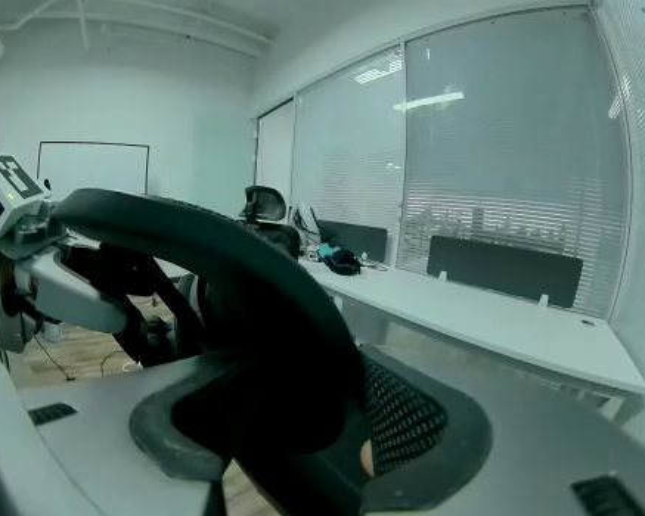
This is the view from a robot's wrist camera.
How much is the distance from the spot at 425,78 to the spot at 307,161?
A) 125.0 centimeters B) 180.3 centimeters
A)

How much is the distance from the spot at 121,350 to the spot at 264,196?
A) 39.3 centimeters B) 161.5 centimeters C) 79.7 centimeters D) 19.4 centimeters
B)

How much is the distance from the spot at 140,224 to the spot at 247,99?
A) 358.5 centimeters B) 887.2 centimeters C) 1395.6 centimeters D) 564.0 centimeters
A)

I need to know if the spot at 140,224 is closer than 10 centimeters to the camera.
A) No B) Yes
B)

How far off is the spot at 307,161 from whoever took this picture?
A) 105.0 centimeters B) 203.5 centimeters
B)

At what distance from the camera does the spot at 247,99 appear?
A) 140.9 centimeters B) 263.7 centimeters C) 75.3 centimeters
B)

